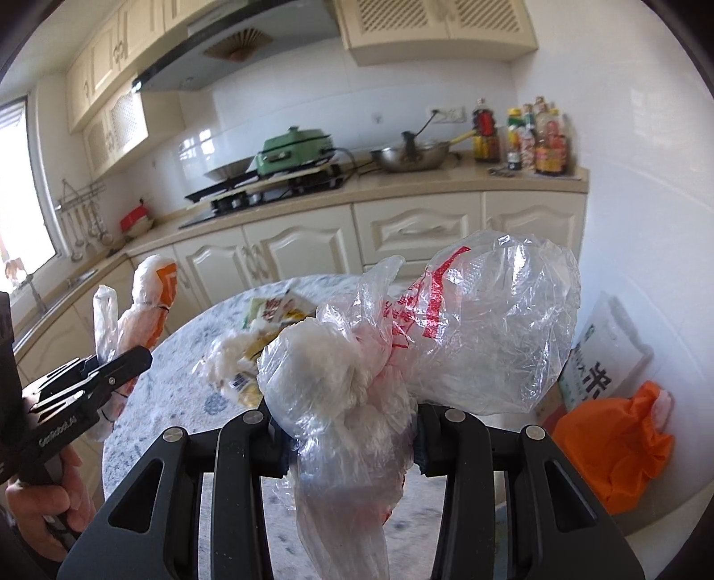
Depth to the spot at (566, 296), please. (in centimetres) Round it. approx. 10 cm
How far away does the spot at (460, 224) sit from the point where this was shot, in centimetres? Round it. approx. 77 cm
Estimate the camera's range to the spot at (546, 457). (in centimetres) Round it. approx. 5 cm
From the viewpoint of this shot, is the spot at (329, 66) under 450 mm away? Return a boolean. false
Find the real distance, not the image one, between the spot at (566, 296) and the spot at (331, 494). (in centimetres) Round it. approx. 13 cm
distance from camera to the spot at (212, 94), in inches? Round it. approx. 42 in
